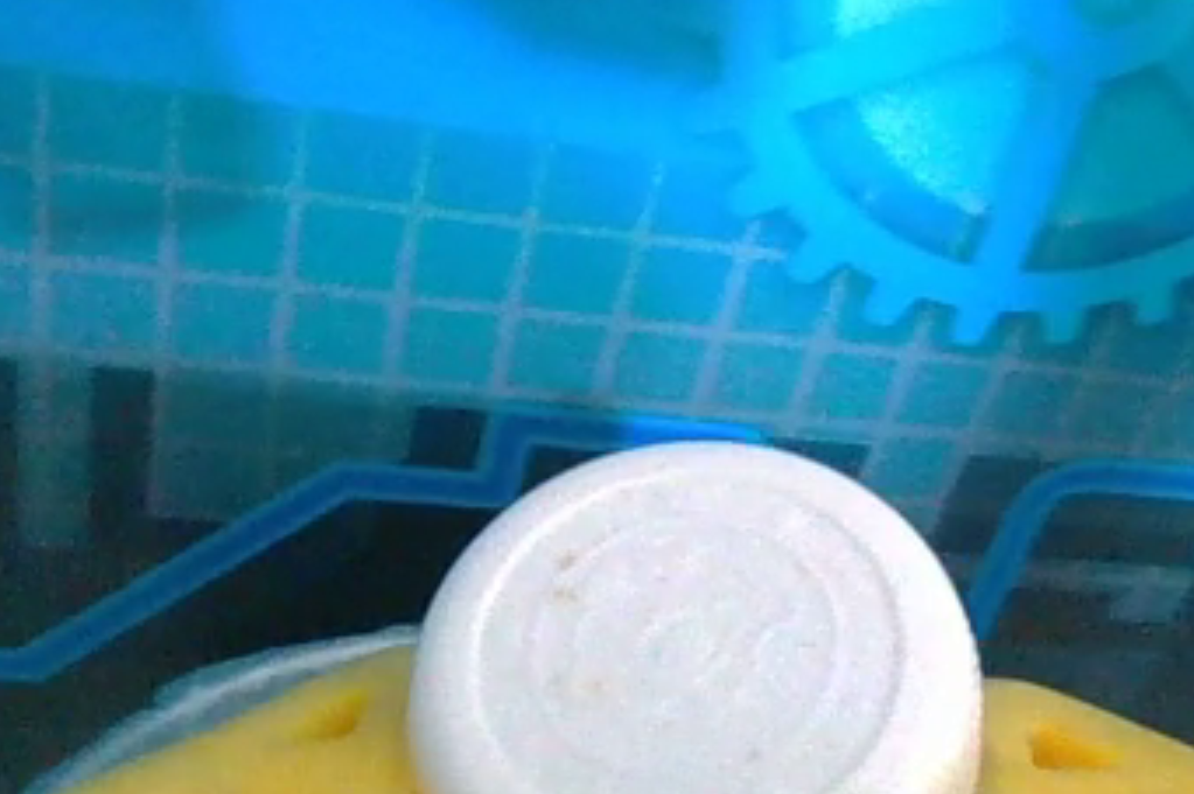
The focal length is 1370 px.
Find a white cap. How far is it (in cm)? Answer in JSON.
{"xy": [695, 694], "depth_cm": 7.6}
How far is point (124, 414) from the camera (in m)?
0.464
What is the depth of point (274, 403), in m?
0.472
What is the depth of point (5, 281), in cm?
42.9
